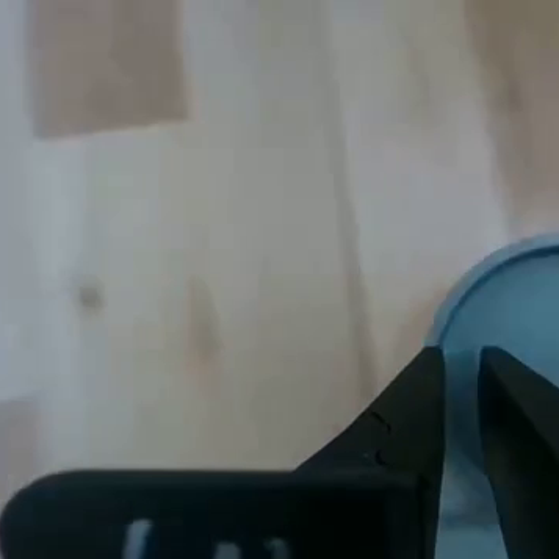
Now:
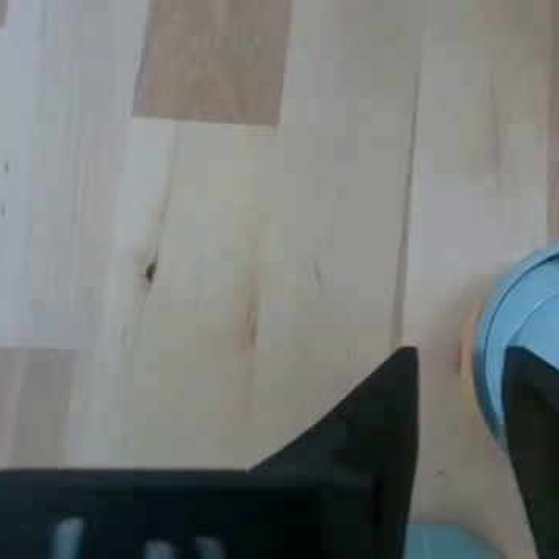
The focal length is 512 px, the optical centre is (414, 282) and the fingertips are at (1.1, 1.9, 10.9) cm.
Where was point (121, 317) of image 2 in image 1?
[72, 352]
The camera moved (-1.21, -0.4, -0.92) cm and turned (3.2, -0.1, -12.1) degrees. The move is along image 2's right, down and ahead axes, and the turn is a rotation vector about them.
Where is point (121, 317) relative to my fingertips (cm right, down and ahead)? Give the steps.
Match in image 1: (72, 352)
Lens distortion: small
Corrected for the turn = (72, 352) rotated by (-3.2, 0.1, 12.1) degrees = (61, 307)
Disparity in x = 61 - 121 = -60 px
Pixels from centre = 61 - 414 = -353 px
Depth = (focal length * move right - pixels from centre * move ahead) / disparity = (512 * (-1.21) - (-353) * (-0.92)) / (-60) = (-619.52 - 324.76) / (-60) = -944.28 / (-60) = 15.7 cm
Right of the camera = (x - centre x) * depth / focal length = (121 - 414) * 15.7 / 512 = -9.0 cm
Down from the camera = (y - centre y) * depth / focal length = (317 - 282) * 15.7 / 512 = 1.1 cm
Offset = (right, down, depth) - fingertips = (-9.0, 1.1, 15.7) - (1.1, 1.9, 10.9) = (-10.1, -0.8, 4.8) cm
Would the fingertips close on that exact spot? no
